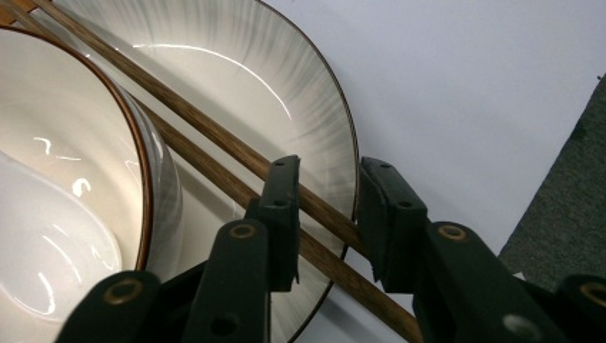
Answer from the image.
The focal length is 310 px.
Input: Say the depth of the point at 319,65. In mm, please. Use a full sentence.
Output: The distance from the camera to the point at 319,65 is 129 mm.
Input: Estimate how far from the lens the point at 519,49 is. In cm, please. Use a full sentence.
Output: The point at 519,49 appears at a camera distance of 16.3 cm.
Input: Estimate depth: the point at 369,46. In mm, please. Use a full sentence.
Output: The point at 369,46 appears at a camera distance of 164 mm.
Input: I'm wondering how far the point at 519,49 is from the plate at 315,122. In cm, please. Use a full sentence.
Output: The point at 519,49 lies at a distance from the plate at 315,122 of about 12.1 cm.
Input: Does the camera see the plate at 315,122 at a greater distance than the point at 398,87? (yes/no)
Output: No.
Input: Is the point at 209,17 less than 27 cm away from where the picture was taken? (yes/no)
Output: Yes.
